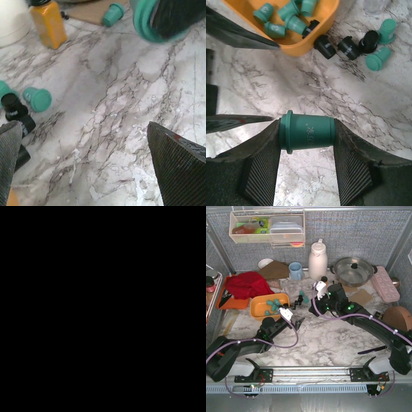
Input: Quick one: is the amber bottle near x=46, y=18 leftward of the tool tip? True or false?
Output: True.
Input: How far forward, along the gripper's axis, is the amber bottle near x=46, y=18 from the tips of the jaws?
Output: 283 mm.
